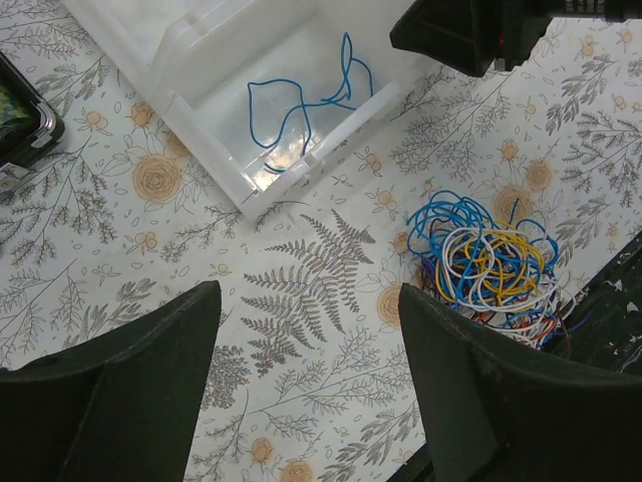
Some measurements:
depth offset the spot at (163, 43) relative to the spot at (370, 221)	-9.2 centimeters
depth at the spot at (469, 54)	24.4 centimeters
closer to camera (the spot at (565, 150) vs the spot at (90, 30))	The spot at (90, 30)
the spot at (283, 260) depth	34.4 centimeters
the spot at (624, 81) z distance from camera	39.4 centimeters
